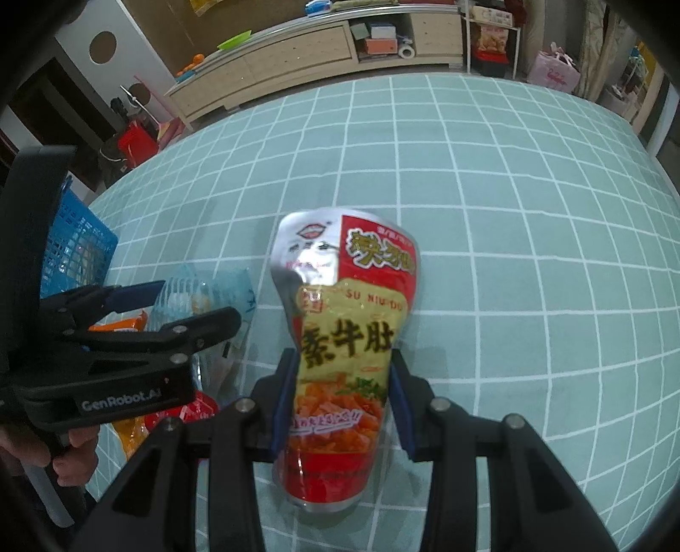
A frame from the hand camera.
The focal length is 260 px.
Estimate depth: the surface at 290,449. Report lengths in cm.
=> 8.9 centimetres.
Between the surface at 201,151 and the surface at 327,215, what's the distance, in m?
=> 0.291 metres.
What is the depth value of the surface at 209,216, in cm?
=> 22.0 centimetres.
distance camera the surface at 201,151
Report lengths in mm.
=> 283 millimetres.
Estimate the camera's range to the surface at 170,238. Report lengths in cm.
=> 22.7 centimetres.
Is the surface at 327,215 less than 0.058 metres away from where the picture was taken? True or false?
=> False.
